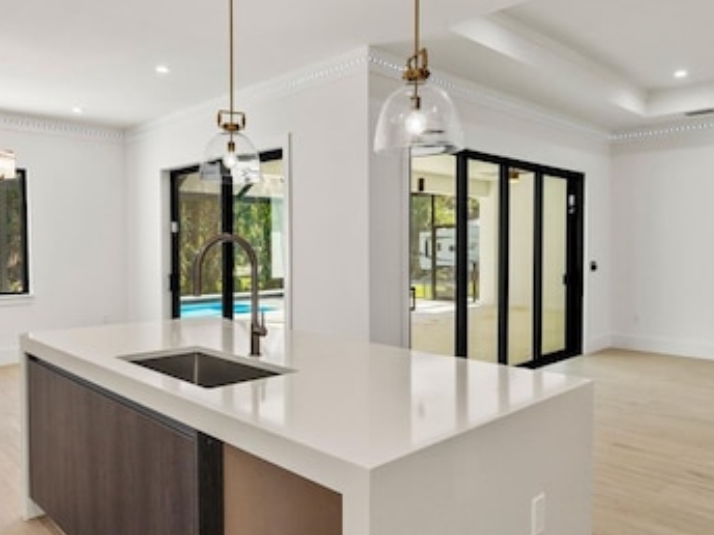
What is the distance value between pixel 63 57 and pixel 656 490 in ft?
15.6

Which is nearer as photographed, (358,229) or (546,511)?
(546,511)

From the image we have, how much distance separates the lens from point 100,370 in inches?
84.2

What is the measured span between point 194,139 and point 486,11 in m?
3.44

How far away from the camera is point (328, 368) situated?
2146 millimetres

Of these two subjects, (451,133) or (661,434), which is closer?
(451,133)

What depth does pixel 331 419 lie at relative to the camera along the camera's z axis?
1.53 m

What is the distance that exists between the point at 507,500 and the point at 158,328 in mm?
1992

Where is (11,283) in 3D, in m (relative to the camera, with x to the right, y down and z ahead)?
(-3.74, 0.16, 6.28)

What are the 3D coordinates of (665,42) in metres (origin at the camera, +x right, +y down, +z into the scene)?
(2.41, -1.78, 4.66)

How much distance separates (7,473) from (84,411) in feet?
5.20

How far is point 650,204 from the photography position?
7.01m

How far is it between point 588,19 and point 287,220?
8.70ft

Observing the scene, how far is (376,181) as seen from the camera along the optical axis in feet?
13.6

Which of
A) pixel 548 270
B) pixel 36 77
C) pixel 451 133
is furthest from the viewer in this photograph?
pixel 548 270

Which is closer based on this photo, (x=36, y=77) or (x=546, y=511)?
(x=546, y=511)

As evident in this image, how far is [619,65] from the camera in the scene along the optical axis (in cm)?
532

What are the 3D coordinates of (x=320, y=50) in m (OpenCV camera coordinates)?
(-0.26, -1.55, 4.14)

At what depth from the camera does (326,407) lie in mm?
1648

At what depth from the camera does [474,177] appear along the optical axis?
529cm

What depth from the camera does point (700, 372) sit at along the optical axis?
6.01 metres

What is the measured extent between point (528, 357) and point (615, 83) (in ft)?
9.15

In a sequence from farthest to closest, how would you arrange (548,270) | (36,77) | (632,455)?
1. (548,270)
2. (36,77)
3. (632,455)
